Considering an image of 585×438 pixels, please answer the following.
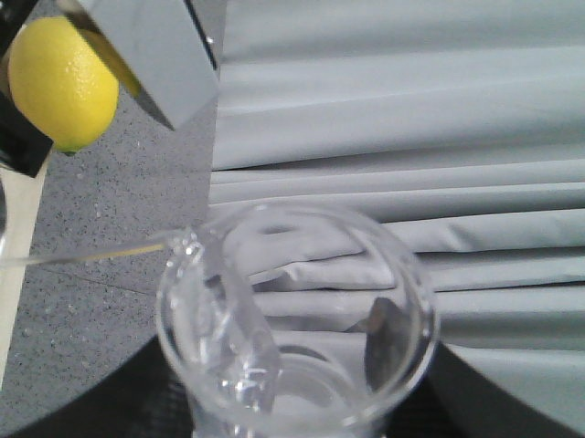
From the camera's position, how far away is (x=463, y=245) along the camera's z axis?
563mm

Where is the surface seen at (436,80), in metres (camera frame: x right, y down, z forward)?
(0.209, -0.192, 0.670)

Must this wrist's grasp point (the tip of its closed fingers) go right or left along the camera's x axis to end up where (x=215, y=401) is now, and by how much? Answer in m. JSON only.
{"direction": "left", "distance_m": 0.017}

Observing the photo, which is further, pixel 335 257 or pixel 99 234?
pixel 99 234

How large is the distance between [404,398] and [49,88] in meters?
0.272

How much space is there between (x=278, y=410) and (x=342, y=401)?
1.2 cm

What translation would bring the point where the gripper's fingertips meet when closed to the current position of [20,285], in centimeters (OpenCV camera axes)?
(-18.1, 1.8, 17.8)

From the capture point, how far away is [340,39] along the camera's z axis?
0.712 meters

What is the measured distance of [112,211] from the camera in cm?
43.0

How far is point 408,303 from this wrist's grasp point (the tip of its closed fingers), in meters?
0.030

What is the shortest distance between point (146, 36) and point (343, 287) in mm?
75

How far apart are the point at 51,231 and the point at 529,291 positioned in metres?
0.510

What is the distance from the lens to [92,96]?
28.4 cm

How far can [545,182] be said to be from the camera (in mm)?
568

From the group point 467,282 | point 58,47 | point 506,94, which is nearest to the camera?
point 58,47

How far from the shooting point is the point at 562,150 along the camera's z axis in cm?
60.5

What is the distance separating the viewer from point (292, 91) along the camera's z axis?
71.1cm

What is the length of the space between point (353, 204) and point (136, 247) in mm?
281

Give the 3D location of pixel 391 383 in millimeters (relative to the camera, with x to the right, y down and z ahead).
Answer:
(21, 38, 98)

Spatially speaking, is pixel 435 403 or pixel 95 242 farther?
pixel 95 242

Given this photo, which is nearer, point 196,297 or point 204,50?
point 196,297

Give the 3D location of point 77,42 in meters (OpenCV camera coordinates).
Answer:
(-0.137, -0.105, 0.283)

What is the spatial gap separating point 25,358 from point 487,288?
48.1cm

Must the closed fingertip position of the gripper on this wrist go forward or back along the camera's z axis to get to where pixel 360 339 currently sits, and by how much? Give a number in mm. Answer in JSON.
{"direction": "back", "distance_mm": 21}

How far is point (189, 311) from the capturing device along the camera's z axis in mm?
101

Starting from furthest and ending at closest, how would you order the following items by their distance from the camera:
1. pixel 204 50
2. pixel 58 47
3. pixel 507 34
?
1. pixel 507 34
2. pixel 58 47
3. pixel 204 50

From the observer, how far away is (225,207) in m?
0.649
